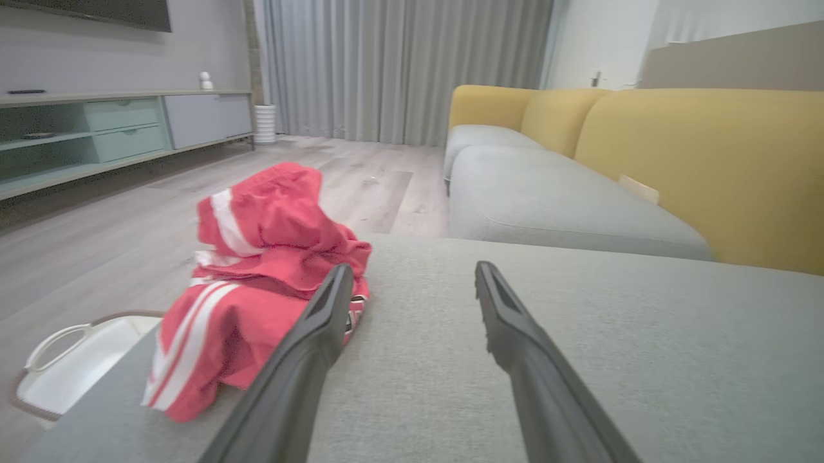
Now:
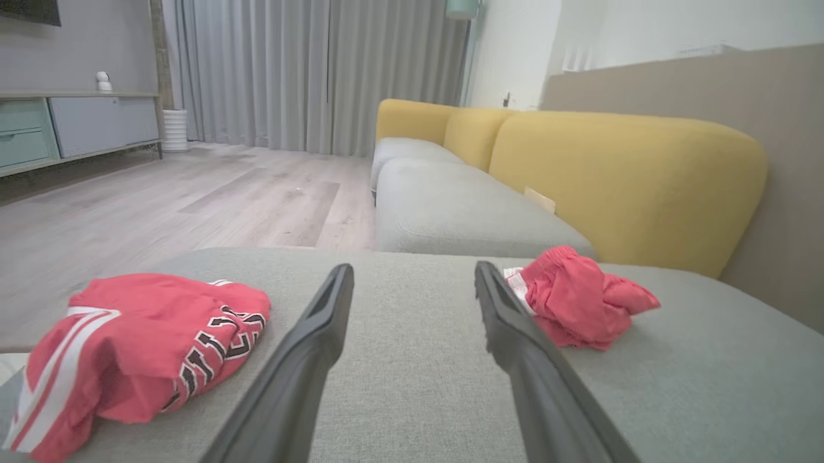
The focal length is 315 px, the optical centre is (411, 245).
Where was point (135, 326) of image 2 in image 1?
[256, 296]
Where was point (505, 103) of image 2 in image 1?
[593, 82]
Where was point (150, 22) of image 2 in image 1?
[244, 25]
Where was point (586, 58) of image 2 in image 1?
[697, 28]
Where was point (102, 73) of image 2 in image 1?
[204, 73]
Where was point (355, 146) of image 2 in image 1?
[427, 136]
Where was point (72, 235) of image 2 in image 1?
[183, 217]
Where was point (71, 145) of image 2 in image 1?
[181, 138]
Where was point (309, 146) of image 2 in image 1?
[383, 136]
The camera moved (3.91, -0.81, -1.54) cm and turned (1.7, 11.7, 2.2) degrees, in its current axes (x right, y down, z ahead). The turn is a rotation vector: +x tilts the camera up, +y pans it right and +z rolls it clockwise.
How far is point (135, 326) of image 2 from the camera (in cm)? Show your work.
Match in image 1: (256, 296)
Lens distortion: too large to triangulate
Depth by eye ≈ 21.2 cm
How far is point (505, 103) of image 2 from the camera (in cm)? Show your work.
Match in image 1: (593, 82)
Lens distortion: small
With the camera's turn undone = (593, 82) rotated by (-1.7, -11.7, -2.2) degrees = (508, 102)
Shift in x = 508 - 505 = 3 px, too small to triangulate
Depth by eye ≈ 236.4 cm
